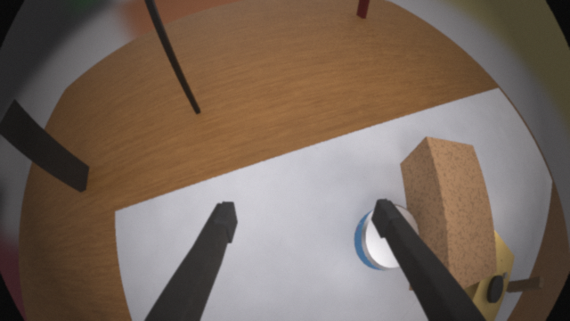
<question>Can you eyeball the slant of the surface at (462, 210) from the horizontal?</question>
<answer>0 degrees</answer>
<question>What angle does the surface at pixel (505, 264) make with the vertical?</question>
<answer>90 degrees</answer>
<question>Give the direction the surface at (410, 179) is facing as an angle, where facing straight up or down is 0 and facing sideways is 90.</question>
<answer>90 degrees</answer>
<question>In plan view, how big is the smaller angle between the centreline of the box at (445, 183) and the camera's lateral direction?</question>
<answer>85 degrees</answer>
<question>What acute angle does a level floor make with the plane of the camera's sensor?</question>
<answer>28 degrees</answer>
